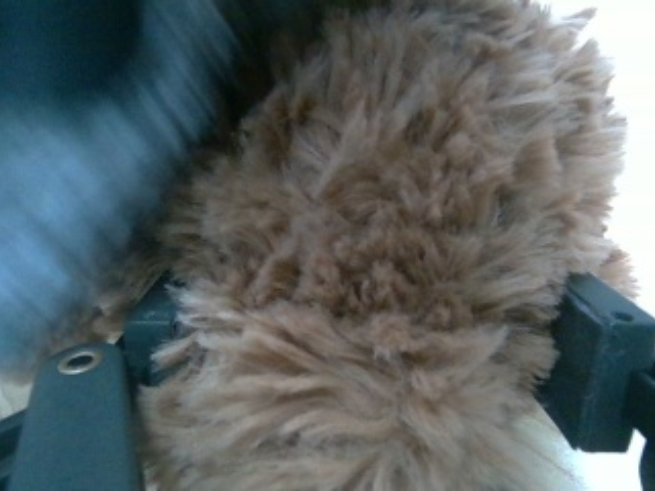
The depth of point <459, 179> is 6.8 cm.
The distance separating point <383, 111> and the plush seen at <387, 285> is roughly 2.7 cm.
The actual distance between point <447, 119> and point <207, 244> is close to 4.3 cm.
Point <459, 179> and point <457, 37> sit about 2.2 cm from each other.
Point <500, 316> is at a depth of 7.2 cm.
From where the picture was taken, the plush seen at <387, 285> is about 6.7 cm away.
Point <447, 119> lies at roughly 6.8 cm from the camera.
Relative to the camera, point <457, 37> sits at a depth of 6.9 cm.
